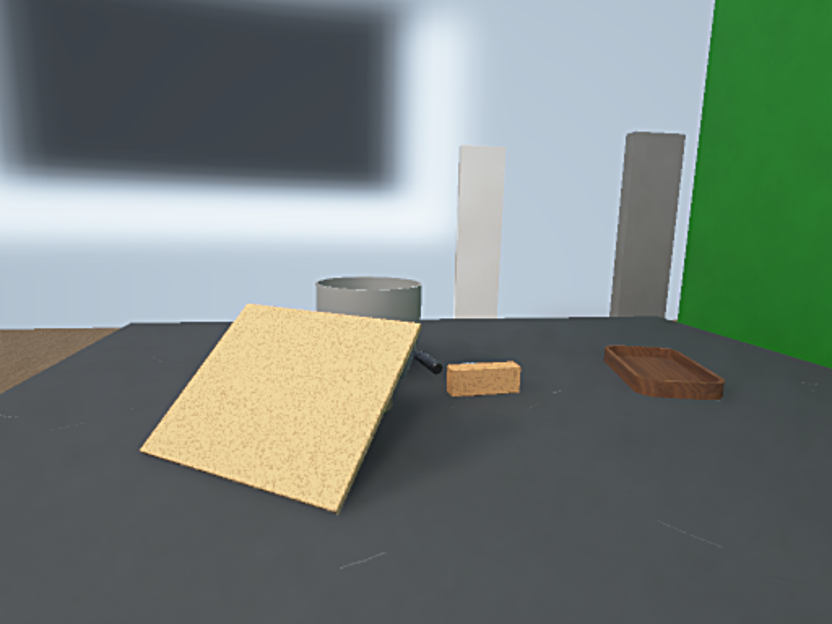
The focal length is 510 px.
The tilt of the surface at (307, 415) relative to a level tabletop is 39 degrees.
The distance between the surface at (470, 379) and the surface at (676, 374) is 0.21 meters.
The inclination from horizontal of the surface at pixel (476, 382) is 90 degrees.
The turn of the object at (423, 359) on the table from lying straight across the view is 70 degrees.
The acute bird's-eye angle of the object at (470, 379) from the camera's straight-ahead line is 75 degrees.
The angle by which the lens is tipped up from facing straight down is 80 degrees.
